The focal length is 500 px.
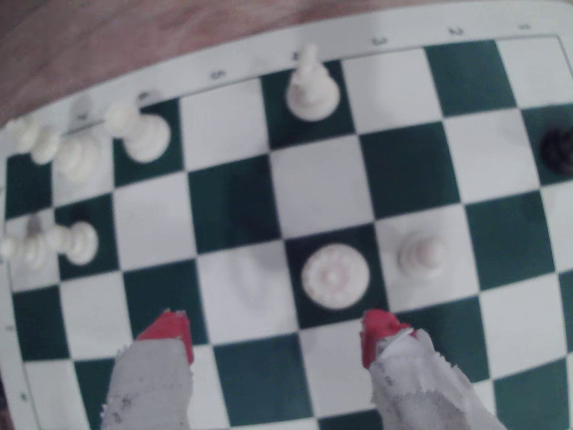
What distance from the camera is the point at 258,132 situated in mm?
210

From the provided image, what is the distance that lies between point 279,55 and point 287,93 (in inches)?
0.79

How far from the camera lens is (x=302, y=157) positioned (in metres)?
0.205

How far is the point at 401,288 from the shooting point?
19.1 centimetres

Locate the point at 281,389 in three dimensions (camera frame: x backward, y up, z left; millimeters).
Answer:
(-191, -71, 3)

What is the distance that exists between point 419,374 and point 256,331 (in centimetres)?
11.9

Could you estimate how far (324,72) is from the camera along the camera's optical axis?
0.190 meters

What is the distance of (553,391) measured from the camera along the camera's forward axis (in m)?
0.172

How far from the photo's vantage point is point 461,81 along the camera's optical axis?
0.657ft

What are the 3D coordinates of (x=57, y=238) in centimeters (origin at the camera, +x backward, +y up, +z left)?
(-18.6, -0.9, 9.8)

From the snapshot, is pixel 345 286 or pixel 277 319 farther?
pixel 277 319

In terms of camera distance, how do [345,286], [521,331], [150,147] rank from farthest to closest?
[150,147] > [521,331] > [345,286]

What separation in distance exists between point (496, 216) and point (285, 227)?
0.088 metres

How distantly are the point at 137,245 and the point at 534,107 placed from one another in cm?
18.9

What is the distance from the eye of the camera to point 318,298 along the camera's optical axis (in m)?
0.145

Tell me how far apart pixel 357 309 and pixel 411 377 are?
10.8 centimetres

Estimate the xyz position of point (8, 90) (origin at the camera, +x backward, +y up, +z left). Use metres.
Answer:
(-0.240, 0.076, 0.171)

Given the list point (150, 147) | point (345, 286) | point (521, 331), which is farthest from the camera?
point (150, 147)

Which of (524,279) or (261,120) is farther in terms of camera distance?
(261,120)

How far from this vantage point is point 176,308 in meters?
0.203

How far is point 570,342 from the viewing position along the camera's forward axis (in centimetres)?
17.5

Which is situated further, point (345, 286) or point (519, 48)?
point (519, 48)

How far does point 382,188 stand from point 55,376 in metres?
0.181
